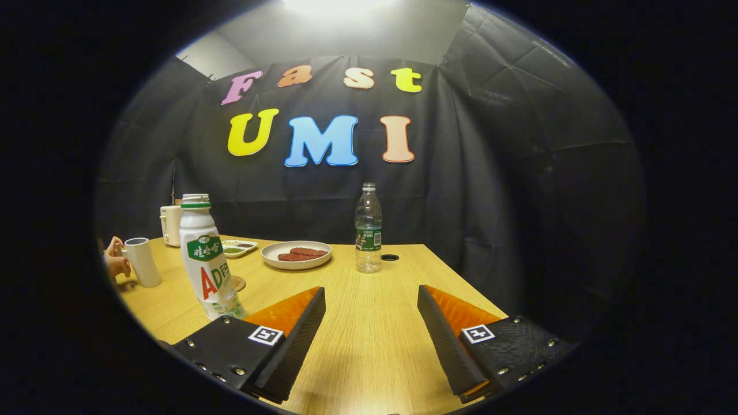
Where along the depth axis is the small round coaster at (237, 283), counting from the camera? 28.4 centimeters
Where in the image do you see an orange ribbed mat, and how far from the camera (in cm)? The camera can't see the orange ribbed mat from here.
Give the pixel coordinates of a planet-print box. I can't see the planet-print box here.
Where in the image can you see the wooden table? (369, 346)
